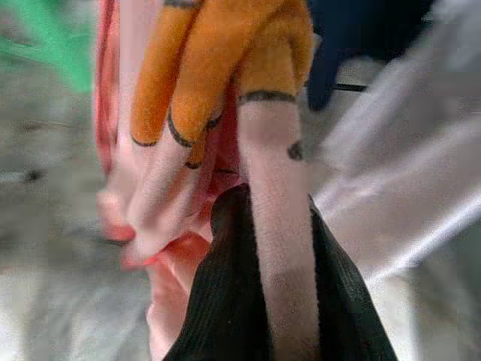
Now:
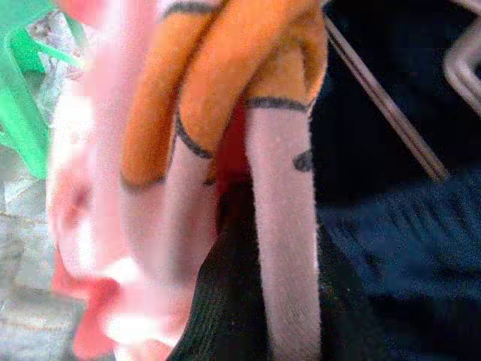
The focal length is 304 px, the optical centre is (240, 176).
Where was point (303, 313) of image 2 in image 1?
moved
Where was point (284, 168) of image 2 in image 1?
moved
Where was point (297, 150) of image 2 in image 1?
moved
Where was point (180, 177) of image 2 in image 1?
moved
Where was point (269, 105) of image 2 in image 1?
moved
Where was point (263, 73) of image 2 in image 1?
moved
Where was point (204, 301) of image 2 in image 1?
on the gripper
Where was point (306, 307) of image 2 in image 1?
moved
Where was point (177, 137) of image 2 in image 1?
moved
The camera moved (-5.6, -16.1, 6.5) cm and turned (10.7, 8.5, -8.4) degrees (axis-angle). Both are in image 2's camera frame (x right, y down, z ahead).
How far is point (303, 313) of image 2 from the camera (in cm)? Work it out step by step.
In image 1: it moved, so can't triangulate
Estimated depth ≈ 5.5 cm
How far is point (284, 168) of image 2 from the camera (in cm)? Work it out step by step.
In image 1: it moved, so can't triangulate
Estimated depth ≈ 5.5 cm
